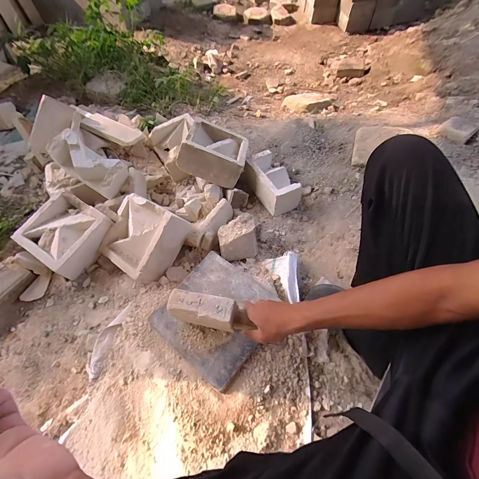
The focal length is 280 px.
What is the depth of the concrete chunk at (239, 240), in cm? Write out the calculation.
Endpoints: (241, 213), (241, 259)
Physical size ≈ 13.6 cm
Apparent size = 259 − 213 = 46 px
Distance from the camera = focal length × physical size ÷ apparent size = 280 × 13.6 ÷ 46 = 82.8 cm
